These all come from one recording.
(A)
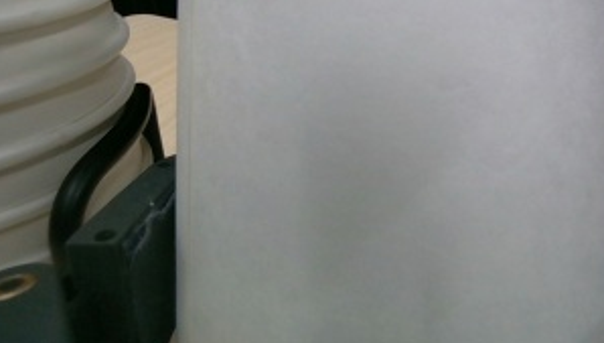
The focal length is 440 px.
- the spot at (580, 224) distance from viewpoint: 6 cm
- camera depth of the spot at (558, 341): 6 cm
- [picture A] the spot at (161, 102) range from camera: 41 cm
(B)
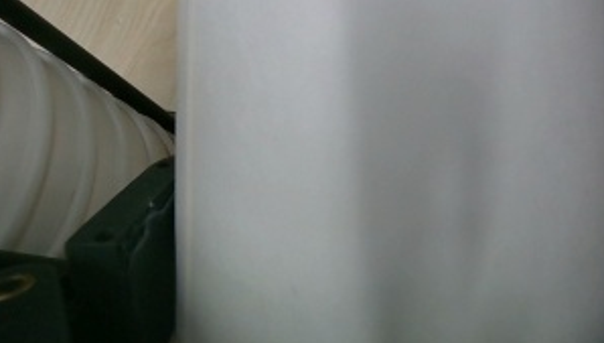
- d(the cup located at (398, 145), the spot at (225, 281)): 3 cm
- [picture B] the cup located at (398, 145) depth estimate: 5 cm
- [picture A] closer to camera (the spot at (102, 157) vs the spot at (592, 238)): the spot at (592, 238)
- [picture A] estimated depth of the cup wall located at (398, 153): 5 cm
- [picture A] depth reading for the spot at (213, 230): 6 cm
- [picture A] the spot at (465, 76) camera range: 5 cm
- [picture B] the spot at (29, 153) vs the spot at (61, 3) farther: the spot at (61, 3)
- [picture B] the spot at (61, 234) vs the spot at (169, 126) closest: the spot at (61, 234)
